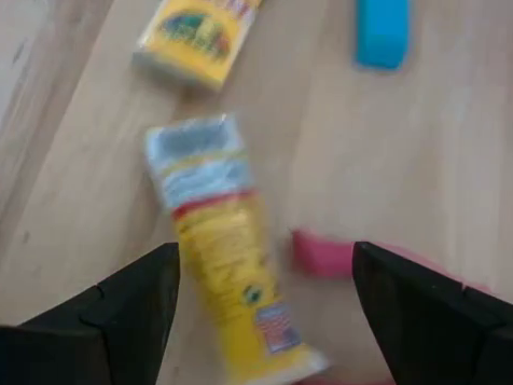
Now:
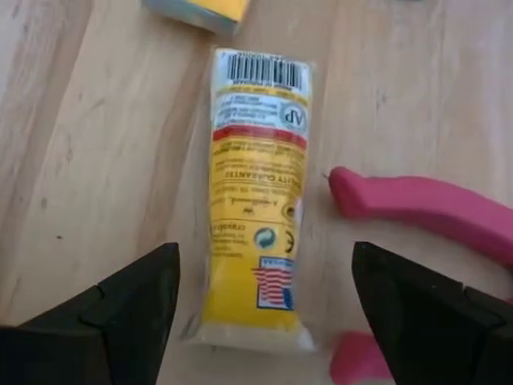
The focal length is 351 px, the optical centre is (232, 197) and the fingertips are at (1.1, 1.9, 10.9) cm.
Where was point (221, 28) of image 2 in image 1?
[205, 85]
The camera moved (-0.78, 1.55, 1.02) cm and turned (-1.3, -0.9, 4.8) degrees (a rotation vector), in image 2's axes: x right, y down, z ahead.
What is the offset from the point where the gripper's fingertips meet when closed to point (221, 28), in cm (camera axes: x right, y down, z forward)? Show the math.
In image 1: (205, 85)
Lens distortion: small
With the camera's turn undone = (205, 85) rotated by (1.3, 0.9, -4.8) degrees = (201, 79)
Shift in y = 79 − 28 = 51 px
Pixels from centre = 79 − 197 = -118 px
Depth = (focal length × move down − pixels from centre × move ahead) / shift = (351 × 1.55 − (-118) × 1.02) / 51 = (544.05 − (-120.36)) / 51 = 664.41 / 51 = 13.0 cm
Right of the camera = (x − centre x) × depth / focal length = (221 − 232) × 13.0 / 351 = -0.4 cm
Down from the camera = (y − centre y) × depth / focal length = (28 − 197) × 13.0 / 351 = -6.3 cm
Offset = (right, down, depth) − fingertips = (-0.4, -6.3, 13.0) − (1.1, 1.9, 10.9) = (-1.5, -8.2, 2.1) cm
Between the fingers? no
